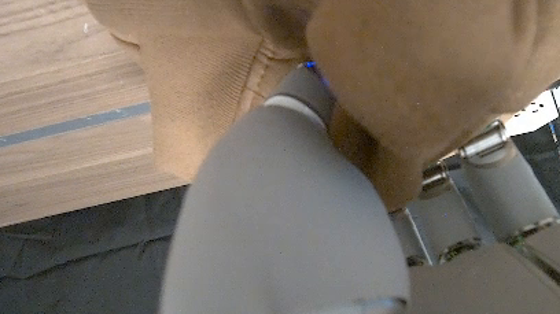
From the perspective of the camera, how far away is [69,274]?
71.9 centimetres

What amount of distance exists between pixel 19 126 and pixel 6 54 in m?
0.113

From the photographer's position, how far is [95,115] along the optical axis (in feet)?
1.097

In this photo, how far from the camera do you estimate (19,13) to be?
0.216 metres

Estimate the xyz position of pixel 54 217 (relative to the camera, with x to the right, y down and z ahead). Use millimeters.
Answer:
(-467, 123, 726)

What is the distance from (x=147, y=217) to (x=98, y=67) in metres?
0.478

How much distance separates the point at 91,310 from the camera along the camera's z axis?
702 mm

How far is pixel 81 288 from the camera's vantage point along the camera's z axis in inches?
27.98

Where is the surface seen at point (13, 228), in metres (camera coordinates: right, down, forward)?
(-0.553, 0.145, 0.739)

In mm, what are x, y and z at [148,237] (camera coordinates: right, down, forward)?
(-269, 161, 686)

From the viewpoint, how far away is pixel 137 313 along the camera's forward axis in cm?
67.9

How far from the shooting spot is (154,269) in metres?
0.680

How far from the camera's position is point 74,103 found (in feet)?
1.017

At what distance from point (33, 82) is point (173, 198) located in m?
0.430

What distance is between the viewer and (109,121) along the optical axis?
34.8 cm

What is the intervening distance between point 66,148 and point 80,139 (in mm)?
31
